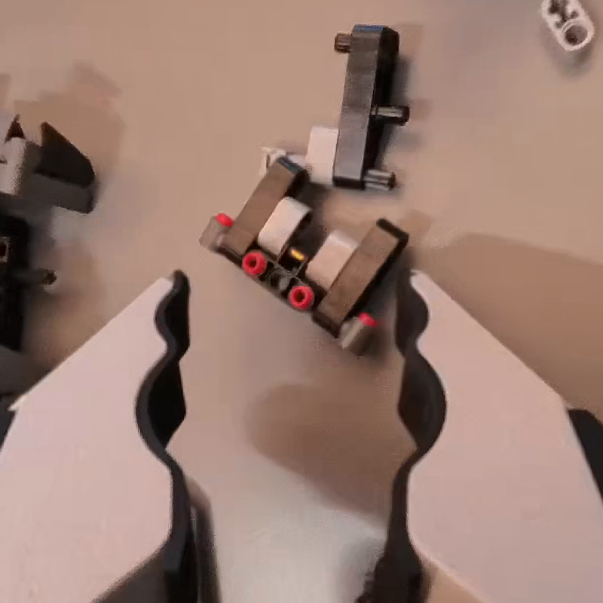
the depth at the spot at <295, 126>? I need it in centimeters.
It's 17.7 cm away.

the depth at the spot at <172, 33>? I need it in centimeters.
It's 19.6 cm away.

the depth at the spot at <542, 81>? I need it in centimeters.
It's 15.3 cm away.

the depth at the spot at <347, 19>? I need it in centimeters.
It's 17.4 cm away.

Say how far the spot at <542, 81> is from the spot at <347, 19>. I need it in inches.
Roughly 2.2 in in a straight line.

